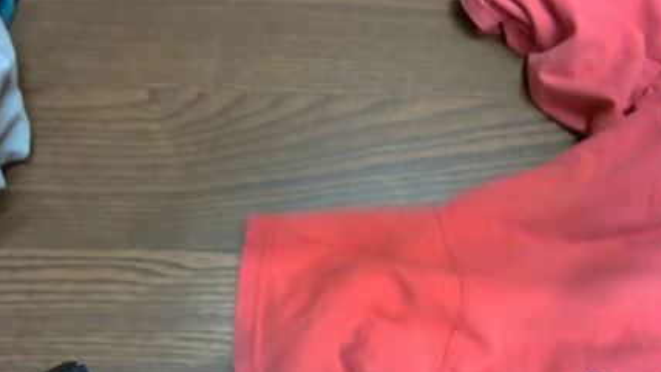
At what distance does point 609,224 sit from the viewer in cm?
35.5

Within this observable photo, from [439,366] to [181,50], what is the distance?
0.29m

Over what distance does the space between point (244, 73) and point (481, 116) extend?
0.18m

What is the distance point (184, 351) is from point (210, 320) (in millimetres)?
23

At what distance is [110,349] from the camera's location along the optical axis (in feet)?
0.96

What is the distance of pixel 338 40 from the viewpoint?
1.326 ft

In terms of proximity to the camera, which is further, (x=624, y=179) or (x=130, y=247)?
(x=624, y=179)

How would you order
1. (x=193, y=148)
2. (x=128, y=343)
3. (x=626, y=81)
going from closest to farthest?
1. (x=128, y=343)
2. (x=193, y=148)
3. (x=626, y=81)

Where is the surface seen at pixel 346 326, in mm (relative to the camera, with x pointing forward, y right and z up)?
(307, 10, -87)

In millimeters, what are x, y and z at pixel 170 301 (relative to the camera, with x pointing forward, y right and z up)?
(306, -98, -72)

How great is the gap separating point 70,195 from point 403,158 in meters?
0.23

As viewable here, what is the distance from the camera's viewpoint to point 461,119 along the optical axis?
38.3 centimetres

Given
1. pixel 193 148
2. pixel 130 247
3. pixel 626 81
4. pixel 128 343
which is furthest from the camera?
pixel 626 81

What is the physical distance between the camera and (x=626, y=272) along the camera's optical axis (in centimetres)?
34.2

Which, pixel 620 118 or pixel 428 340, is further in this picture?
pixel 620 118

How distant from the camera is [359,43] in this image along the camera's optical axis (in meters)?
0.41

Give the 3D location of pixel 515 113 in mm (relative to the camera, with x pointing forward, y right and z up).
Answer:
(390, 143, 56)

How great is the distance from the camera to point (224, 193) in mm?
340

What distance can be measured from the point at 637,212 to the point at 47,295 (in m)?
0.40

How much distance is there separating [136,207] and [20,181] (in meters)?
0.08

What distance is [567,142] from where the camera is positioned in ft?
1.26

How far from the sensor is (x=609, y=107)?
376mm
